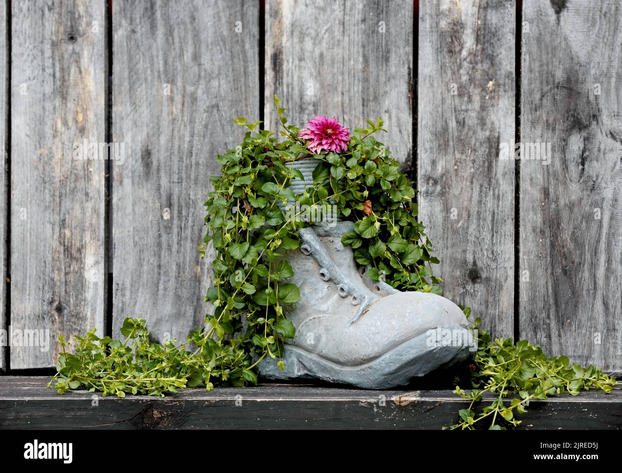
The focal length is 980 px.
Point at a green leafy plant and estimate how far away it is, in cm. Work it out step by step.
Pixel: (266, 284)
Endpoints: (61, 340), (615, 384)
Span in the image = √((615 - 61)² + (384 - 340)²) = 556 px
Actual span ≈ 68.2 cm
Depth = focal length · actual span / span in the image = 980 · 68.2 / 556 = 120.2 cm
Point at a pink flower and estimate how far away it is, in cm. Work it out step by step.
Pixel: (325, 135)
Endpoints: (301, 129), (349, 140)
Span in the image = √((349 - 301)² + (140 - 129)²) = 49 px
Actual span ≈ 6.1 cm
Depth = focal length · actual span / span in the image = 980 · 6.1 / 49 = 122.0 cm
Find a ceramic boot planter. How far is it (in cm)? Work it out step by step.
Pixel: (360, 319)
Endpoints: (285, 257), (447, 365)
Span in the image = √((447 - 285)² + (365 - 257)²) = 195 px
Actual span ≈ 23.0 cm
Depth = focal length · actual span / span in the image = 980 · 23.0 / 195 = 115.6 cm
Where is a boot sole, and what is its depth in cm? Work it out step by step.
Pixel: (370, 371)
Endpoints: (260, 373), (467, 356)
Span in the image = √((467 - 260)² + (373 - 356)²) = 208 px
Actual span ≈ 23.8 cm
Depth = focal length · actual span / span in the image = 980 · 23.8 / 208 = 112.1 cm
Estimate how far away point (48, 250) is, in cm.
136.8
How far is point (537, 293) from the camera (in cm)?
136.3
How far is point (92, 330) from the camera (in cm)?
131.8
